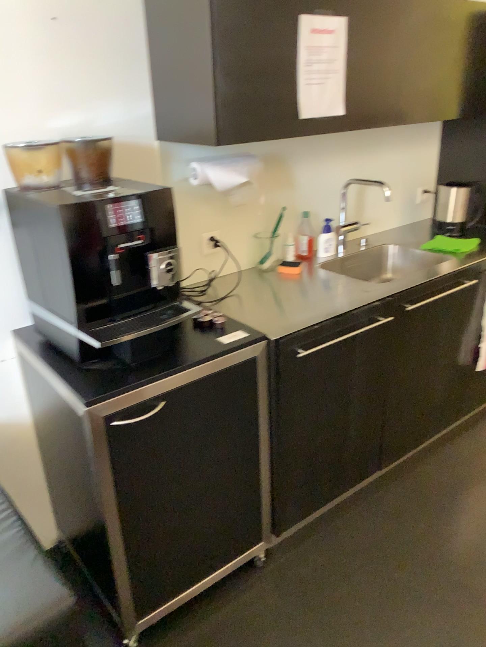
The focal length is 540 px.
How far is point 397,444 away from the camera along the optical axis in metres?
2.32

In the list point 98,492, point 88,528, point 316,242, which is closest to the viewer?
point 98,492

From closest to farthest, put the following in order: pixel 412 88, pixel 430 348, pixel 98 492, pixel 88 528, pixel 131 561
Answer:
1. pixel 98 492
2. pixel 131 561
3. pixel 88 528
4. pixel 412 88
5. pixel 430 348

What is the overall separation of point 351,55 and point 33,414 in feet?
5.38

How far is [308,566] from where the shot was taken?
1.91m

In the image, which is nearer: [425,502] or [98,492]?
[98,492]

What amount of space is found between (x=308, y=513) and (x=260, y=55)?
1.64 metres

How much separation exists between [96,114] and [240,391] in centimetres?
99

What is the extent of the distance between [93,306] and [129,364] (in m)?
0.19

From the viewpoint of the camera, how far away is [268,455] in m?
1.78

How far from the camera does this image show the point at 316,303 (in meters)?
1.85

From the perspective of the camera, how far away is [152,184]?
5.96 feet

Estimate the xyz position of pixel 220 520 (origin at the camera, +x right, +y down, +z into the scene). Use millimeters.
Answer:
(-71, 667, 1748)

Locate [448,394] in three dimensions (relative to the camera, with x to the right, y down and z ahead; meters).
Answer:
(0.94, 0.36, 2.44)

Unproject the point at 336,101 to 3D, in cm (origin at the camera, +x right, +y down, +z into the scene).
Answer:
(33, -74, 185)

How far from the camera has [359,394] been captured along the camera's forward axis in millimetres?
1996

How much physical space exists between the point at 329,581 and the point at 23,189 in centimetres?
160

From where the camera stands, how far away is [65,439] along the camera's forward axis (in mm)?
1875

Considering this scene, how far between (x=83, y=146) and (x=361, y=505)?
5.59 feet

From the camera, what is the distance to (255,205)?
222 cm

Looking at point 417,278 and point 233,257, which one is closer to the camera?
point 417,278

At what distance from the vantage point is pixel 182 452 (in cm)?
155

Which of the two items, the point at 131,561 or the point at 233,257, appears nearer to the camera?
the point at 131,561
